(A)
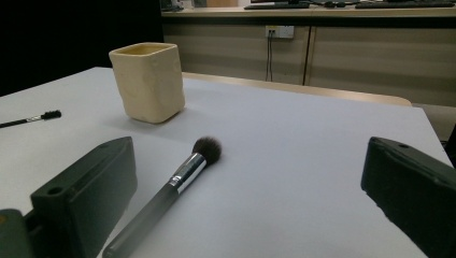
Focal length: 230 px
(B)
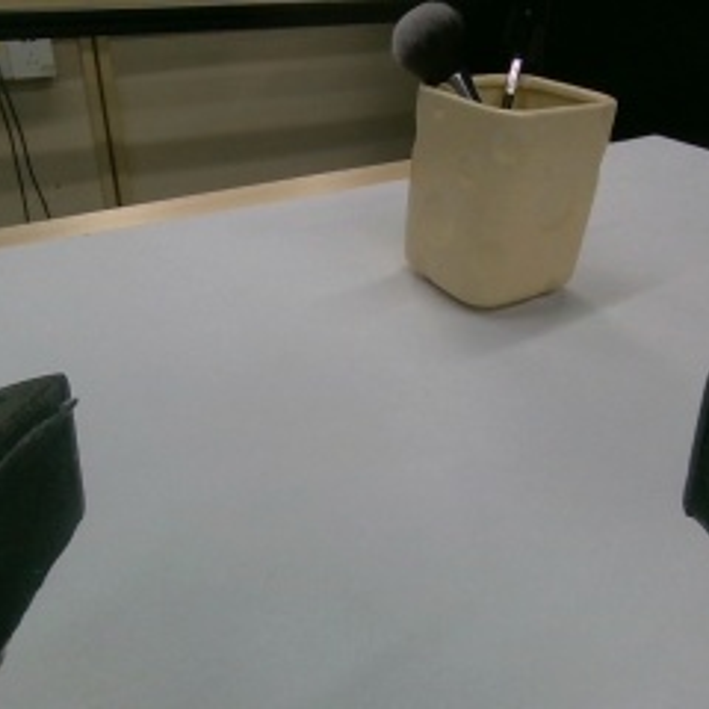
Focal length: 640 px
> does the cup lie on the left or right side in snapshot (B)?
Right.
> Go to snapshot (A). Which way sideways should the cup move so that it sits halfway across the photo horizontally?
Right.
